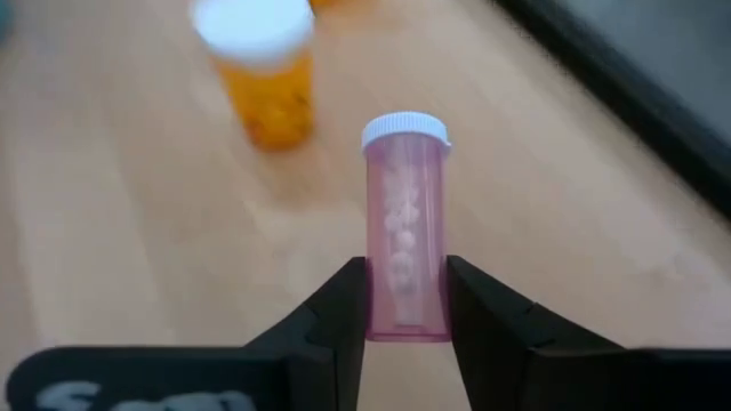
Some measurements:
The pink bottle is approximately 2.0 centimeters in width.
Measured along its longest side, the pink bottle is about 6.0 centimeters.
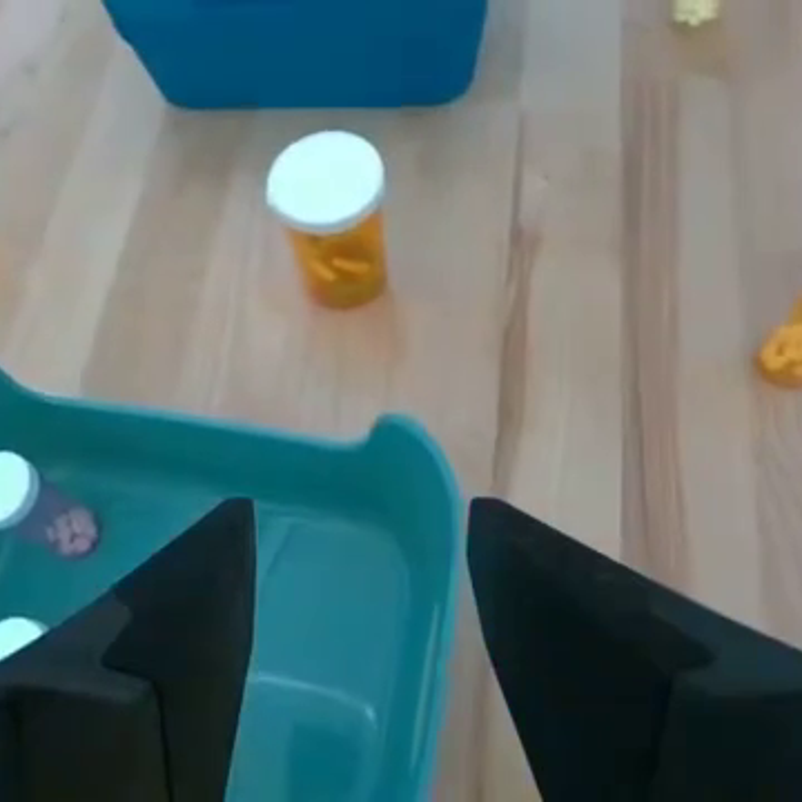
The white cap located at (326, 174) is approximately 4.4 centimeters in width.
